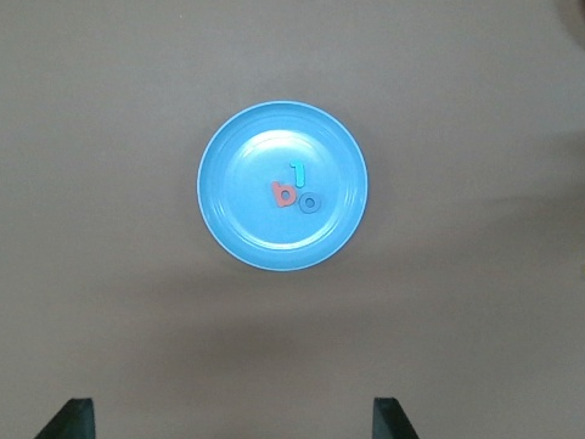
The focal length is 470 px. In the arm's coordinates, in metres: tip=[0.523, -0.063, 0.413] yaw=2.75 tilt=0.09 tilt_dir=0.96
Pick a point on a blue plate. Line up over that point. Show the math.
Blue plate: at (281, 179)
Where the gripper would land: (263, 221)
Gap right in the image ≈ 0.022 m
Gap up in the image ≈ 0.049 m
Image right, in the arm's axes = (cos(yaw), sin(yaw)) = (cos(2.75), sin(2.75)) = (-0.924, 0.382)
Image up, in the arm's axes = (-sin(yaw), cos(yaw)) = (-0.382, -0.924)
Move = gap right * image right + gap up * image up = 0.022 * (-0.924, 0.382) + 0.049 * (-0.382, -0.924) = (-0.039, -0.037) m
New position = tip + move = (0.523, -0.063) + (-0.039, -0.037) = (0.484, -0.100) m
Distance to move = sqrt((-0.039)^2 + (-0.037)^2) = 0.054 m
Already lined up (within 0.02 m)? 0.054 >= 0.02, so no
